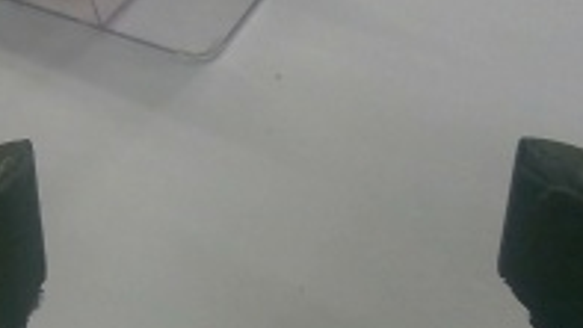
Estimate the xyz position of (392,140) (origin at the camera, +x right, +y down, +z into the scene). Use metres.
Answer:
(0.028, -0.007, 0.186)

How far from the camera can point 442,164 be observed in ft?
0.593

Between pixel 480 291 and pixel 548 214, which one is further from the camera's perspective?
pixel 480 291

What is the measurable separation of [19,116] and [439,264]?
133 mm

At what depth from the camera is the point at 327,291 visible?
0.158 meters

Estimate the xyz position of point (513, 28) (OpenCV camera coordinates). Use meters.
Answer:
(0.069, -0.043, 0.211)

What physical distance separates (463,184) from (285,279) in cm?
5.5

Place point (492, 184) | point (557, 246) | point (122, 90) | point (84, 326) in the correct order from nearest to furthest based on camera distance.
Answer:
point (557, 246), point (84, 326), point (492, 184), point (122, 90)

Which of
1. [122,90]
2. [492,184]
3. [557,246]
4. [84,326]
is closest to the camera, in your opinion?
[557,246]

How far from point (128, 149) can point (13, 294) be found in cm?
10.6

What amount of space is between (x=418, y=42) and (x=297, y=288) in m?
0.093

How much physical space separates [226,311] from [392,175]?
59 mm

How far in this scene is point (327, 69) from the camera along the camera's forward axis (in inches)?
8.02

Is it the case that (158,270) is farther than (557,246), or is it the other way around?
(158,270)

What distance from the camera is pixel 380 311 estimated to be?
0.155 m

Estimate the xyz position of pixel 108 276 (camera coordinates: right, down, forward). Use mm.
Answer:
(-48, 29, 162)

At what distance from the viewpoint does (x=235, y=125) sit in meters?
0.191

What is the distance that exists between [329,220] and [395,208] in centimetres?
1.7

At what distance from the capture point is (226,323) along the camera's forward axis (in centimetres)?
15.4

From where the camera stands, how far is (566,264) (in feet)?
0.293

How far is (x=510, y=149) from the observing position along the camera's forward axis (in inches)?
7.19

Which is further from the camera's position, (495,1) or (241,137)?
(495,1)

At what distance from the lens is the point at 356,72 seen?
7.98 inches
